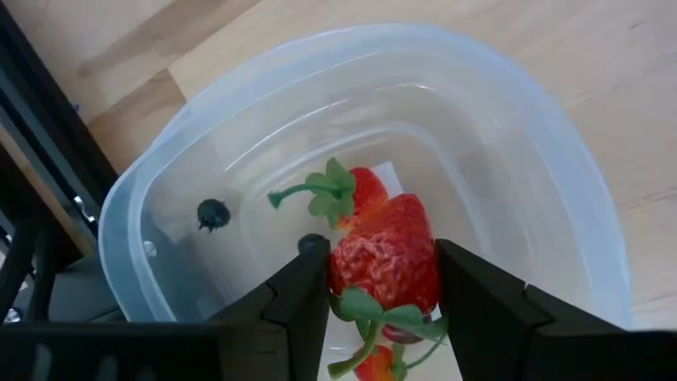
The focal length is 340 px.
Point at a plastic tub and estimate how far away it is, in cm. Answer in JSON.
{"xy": [374, 94], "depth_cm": 14.8}
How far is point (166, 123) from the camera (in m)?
0.169
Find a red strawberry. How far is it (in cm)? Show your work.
Location: (384, 259)
Opposite edges: (332, 254), (434, 254)
Apparent span = 434 - 332 = 102 px
Physical span ≈ 2.8 cm
Distance from the camera = focal length * physical span / apparent span = 340 * 2.8 / 102 = 9.3 cm
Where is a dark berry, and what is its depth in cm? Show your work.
Location: (213, 211)
Opposite edges: (206, 200), (217, 228)
Apparent span = sqrt((217 - 206)^2 + (228 - 200)^2) = 30 px
Physical span ≈ 1.4 cm
Distance from the camera = focal length * physical span / apparent span = 340 * 1.4 / 30 = 15.9 cm
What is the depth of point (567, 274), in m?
0.156
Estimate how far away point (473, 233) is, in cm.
15.6
